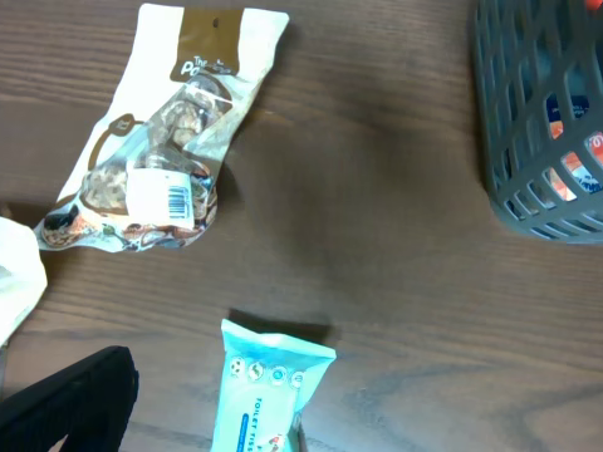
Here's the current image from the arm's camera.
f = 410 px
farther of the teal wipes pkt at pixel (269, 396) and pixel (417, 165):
pixel (417, 165)
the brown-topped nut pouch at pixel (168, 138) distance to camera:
311 mm
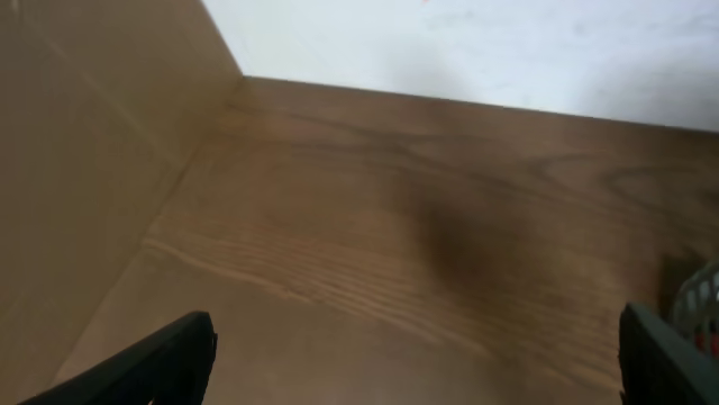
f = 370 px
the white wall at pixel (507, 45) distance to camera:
460 mm
